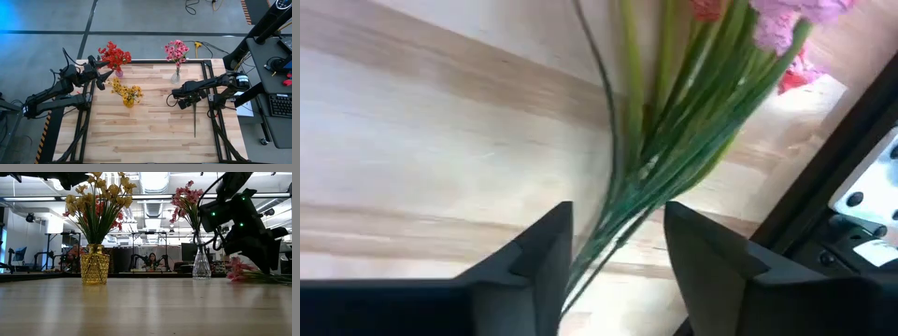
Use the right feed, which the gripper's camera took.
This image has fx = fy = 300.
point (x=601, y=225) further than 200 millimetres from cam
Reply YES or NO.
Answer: NO
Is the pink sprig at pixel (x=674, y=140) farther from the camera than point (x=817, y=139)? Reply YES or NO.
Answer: NO
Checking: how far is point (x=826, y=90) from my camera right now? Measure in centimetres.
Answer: Around 14.6 centimetres.
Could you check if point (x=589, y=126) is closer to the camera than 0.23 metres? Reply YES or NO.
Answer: YES
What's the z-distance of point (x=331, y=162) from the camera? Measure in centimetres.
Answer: I'd say 10.8 centimetres.
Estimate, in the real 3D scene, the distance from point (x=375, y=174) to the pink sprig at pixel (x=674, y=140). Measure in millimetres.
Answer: Straight line: 120 millimetres.
